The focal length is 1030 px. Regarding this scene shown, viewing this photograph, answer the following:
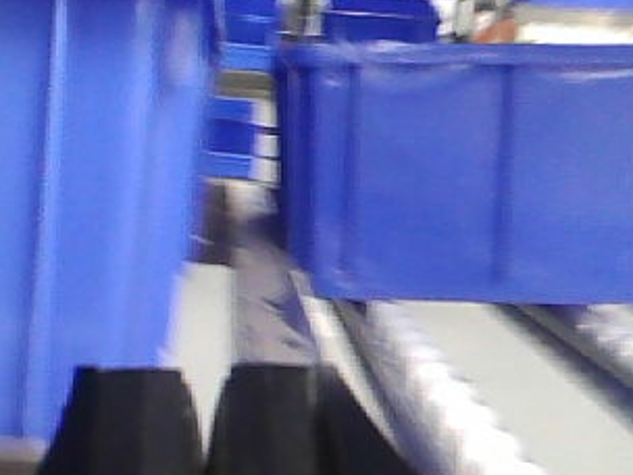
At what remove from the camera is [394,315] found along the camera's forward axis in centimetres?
68.6

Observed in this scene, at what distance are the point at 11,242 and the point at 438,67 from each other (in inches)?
17.05

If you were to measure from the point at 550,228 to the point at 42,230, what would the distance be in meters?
0.469

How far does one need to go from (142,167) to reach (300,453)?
0.713 feet

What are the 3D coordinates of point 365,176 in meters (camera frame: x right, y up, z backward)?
(0.031, 0.041, -0.690)

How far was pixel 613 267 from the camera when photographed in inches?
28.20

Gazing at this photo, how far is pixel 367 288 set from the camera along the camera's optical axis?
70.2 cm

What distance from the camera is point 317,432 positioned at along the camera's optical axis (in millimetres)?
101

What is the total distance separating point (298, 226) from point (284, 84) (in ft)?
0.353

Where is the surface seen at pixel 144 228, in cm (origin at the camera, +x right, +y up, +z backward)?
(-5.4, 0.3, -32.5)

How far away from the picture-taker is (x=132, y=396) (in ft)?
0.340

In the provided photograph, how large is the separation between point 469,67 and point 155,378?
23.48 inches

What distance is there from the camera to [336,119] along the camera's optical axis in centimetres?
68.7

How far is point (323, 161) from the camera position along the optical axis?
2.271 ft

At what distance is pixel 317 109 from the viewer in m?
0.689

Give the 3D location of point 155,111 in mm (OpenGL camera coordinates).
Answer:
(-49, 38, -310)

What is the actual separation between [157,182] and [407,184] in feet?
1.251

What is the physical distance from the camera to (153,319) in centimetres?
35.9
